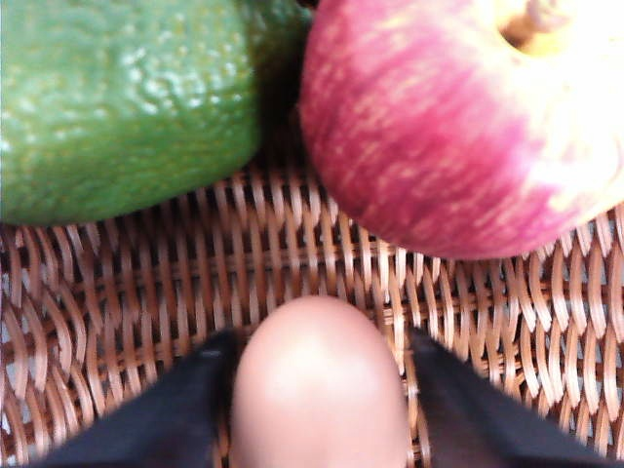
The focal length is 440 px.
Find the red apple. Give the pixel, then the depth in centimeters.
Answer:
(457, 127), 6.1 centimeters

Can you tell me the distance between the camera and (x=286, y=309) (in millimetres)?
108

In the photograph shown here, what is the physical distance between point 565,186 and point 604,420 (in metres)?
0.09

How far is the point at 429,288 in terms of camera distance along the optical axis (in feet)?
0.44

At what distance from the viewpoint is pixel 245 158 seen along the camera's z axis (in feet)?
0.34

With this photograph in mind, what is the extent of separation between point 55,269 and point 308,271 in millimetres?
68

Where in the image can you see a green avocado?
(118, 108)

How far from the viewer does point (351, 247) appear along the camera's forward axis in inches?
5.15

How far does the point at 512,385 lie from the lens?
0.14m

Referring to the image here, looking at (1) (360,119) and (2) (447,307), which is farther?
(2) (447,307)

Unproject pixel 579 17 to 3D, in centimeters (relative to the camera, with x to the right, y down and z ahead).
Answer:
(3.6, -3.1, 6.3)

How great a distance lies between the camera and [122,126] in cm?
7.8

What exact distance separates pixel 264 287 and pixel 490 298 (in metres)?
0.07

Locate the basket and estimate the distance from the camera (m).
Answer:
(194, 283), 0.130 m

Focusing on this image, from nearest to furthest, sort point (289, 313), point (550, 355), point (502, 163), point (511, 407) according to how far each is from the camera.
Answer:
point (502, 163), point (511, 407), point (289, 313), point (550, 355)

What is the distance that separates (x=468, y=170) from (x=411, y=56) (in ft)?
0.06

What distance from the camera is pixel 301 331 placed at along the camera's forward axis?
10.1 centimetres

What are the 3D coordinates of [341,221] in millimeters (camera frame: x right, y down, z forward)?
(5, -3, 130)

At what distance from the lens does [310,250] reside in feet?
0.42

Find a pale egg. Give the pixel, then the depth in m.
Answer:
(320, 390), 0.095 m

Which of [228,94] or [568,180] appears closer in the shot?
[568,180]
